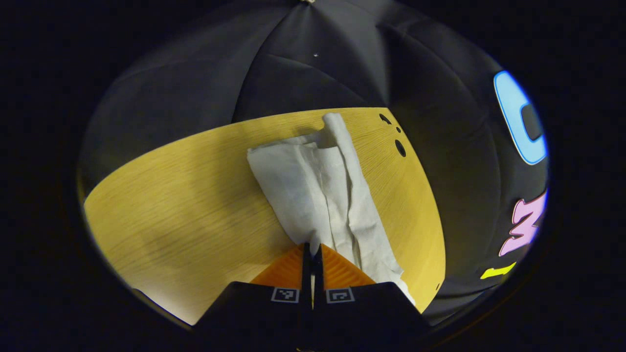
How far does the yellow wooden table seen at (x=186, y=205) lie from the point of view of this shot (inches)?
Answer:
3.7in
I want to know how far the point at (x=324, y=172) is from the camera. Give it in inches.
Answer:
6.4in
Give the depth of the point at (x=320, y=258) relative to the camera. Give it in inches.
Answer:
4.2in
